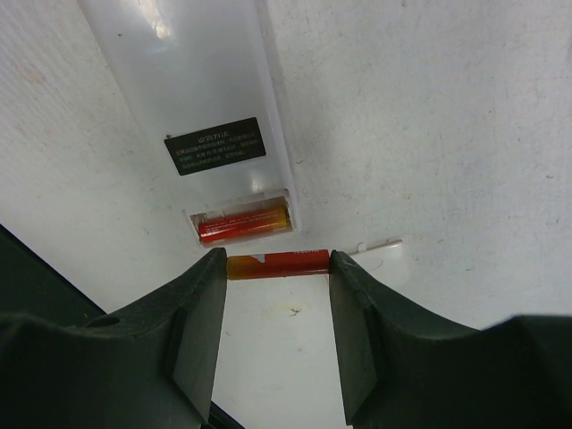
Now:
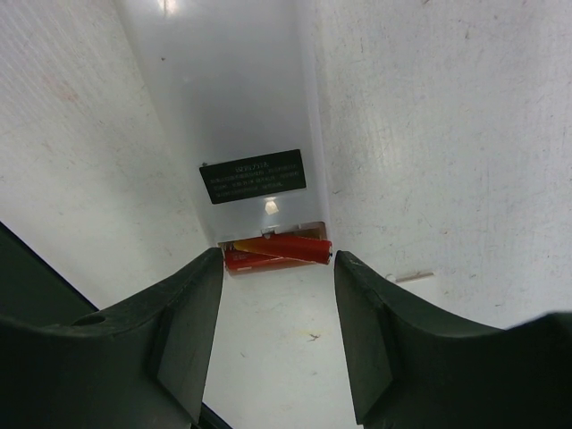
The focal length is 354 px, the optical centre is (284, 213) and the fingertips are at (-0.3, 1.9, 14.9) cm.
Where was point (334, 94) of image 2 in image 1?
[287, 65]
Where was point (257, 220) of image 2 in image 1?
[224, 190]
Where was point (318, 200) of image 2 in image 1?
[280, 167]
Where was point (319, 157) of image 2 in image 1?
[276, 125]
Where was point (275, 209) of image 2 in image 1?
[240, 178]
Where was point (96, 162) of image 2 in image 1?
[68, 143]
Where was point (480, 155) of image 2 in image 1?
[431, 119]
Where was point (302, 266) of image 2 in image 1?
[273, 235]
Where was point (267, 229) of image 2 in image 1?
[235, 199]
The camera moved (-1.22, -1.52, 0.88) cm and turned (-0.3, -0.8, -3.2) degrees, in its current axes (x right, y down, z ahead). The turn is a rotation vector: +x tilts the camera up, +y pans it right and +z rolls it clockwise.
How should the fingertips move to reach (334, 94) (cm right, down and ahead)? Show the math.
In image 1: (287, 65)
Lens distortion: small
Without the rotation = (287, 65) rotated by (0.3, 0.8, 3.2) degrees = (300, 63)
Shift in x = 300 - 334 = -34 px
Pixels from centre = 300 - 284 = 16 px
Depth = (focal length × move right - pixels from centre × move ahead) / shift = (354 × (-1.22) - 16 × 0.88) / (-34) = (-431.88 - 14.08) / (-34) = -445.96 / (-34) = 13.1 cm
Right of the camera = (x - centre x) × depth / focal length = (334 - 284) × 13.1 / 354 = 1.9 cm
Down from the camera = (y - centre y) × depth / focal length = (94 - 213) × 13.1 / 354 = -4.4 cm
Offset = (right, down, depth) - fingertips = (1.9, -4.4, 13.1) - (-0.3, 1.9, 14.9) = (2.2, -6.3, -1.8) cm
Between the fingers? no
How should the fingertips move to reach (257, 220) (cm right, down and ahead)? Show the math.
In image 1: (224, 190)
Lens distortion: small
Without the rotation = (224, 190) rotated by (0.3, 0.8, 3.2) degrees = (230, 185)
Shift in y = 185 - 220 = -35 px
Pixels from centre = 185 - 213 = -28 px
Depth = (focal length × move down - pixels from centre × move ahead) / shift = (354 × (-1.52) - (-28) × 0.88) / (-35) = (-538.08 - (-24.64)) / (-35) = -513.44 / (-35) = 14.7 cm
Right of the camera = (x - centre x) × depth / focal length = (257 - 284) × 14.7 / 354 = -1.1 cm
Down from the camera = (y - centre y) × depth / focal length = (220 - 213) × 14.7 / 354 = 0.3 cm
Offset = (right, down, depth) - fingertips = (-1.1, 0.3, 14.7) - (-0.3, 1.9, 14.9) = (-0.8, -1.6, -0.2) cm
Between the fingers? maybe
